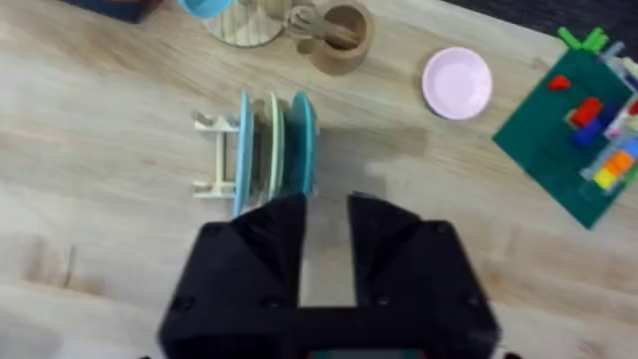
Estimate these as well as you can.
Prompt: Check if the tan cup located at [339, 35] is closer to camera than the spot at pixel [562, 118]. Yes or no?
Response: yes

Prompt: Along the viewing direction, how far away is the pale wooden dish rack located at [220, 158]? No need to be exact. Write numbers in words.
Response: thirty-seven centimetres

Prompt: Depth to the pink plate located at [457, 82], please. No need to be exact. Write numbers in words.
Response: forty centimetres

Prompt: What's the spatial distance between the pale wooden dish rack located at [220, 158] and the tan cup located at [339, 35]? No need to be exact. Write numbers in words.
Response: seventeen centimetres

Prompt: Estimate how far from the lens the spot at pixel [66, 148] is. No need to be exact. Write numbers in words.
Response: thirty-seven centimetres

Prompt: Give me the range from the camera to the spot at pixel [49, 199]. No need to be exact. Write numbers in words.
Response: thirty-seven centimetres

